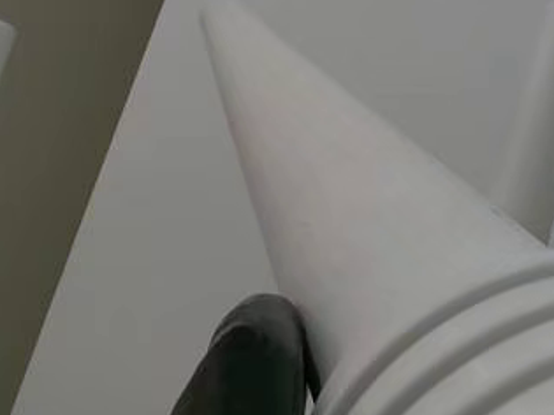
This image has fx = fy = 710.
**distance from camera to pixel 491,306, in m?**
0.06 m

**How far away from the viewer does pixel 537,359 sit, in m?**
0.06 m

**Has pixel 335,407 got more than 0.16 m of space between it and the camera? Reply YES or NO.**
NO

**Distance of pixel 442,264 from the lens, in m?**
0.07 m

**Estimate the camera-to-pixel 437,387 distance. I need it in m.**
0.06 m

